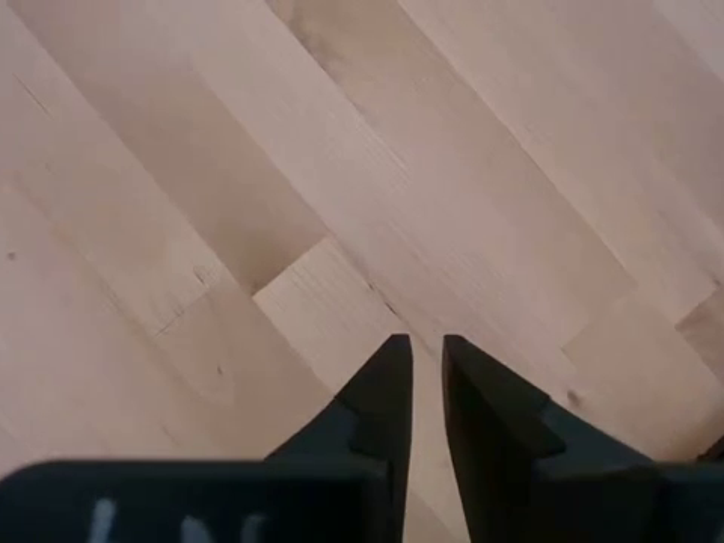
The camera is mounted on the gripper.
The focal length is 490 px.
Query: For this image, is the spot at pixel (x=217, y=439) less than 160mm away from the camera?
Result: No.
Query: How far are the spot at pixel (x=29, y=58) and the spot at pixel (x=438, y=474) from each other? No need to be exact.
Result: 267mm.
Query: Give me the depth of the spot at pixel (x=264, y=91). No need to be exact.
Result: 227mm.
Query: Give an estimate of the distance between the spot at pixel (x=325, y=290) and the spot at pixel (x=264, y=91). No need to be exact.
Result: 96mm.
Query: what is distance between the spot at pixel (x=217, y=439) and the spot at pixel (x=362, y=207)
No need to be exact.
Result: 124mm.
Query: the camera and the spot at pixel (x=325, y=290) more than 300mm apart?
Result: No.
